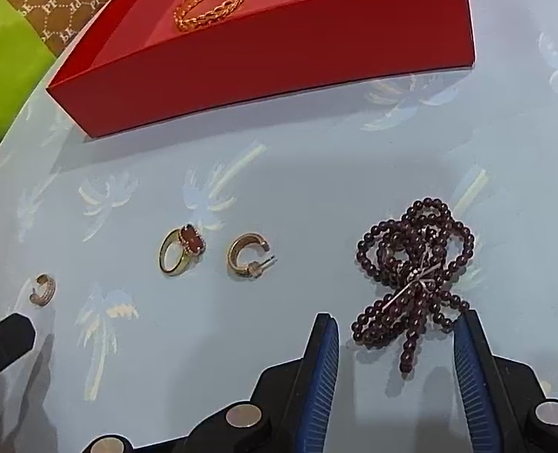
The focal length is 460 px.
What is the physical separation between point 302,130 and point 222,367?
4.29 inches

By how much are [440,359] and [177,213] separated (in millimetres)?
137

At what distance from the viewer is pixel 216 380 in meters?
0.163

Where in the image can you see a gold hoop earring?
(41, 289)

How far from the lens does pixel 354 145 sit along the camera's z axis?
191mm

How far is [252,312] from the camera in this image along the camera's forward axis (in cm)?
17.1

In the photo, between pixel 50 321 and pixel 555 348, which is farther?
pixel 50 321

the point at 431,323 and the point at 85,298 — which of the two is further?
the point at 85,298

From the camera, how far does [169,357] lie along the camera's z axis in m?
0.177

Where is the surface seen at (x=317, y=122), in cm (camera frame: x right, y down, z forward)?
(1.7, -4.7, 20.6)

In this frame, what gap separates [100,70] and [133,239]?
0.093m

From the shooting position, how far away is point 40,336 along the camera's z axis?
0.719ft

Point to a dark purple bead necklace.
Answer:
(411,277)

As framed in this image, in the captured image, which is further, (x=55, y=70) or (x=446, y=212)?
(x=55, y=70)

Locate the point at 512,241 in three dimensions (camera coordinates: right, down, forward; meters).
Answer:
(0.077, 0.005, 0.140)

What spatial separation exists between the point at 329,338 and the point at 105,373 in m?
0.125

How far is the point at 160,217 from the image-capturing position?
0.220 meters

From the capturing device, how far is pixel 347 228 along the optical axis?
0.171 metres

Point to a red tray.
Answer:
(274, 65)

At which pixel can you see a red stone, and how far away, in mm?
(192,238), 197 mm

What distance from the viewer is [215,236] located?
19.8cm
